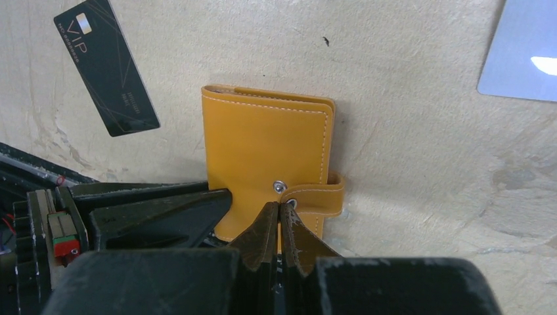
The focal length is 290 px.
1. Is the spot at 291,239 or the spot at 413,43 the nearer one?
That's the spot at 291,239.
2. how far between the spot at 177,39 and the spot at 83,230
That's roughly 11.2 cm.
3. Does the camera see the spot at 177,39 at a greater distance than the spot at 131,168? (yes/no)
No
4. For the spot at 8,159 and the spot at 205,199, which is farther from the camera?
I think the spot at 8,159.
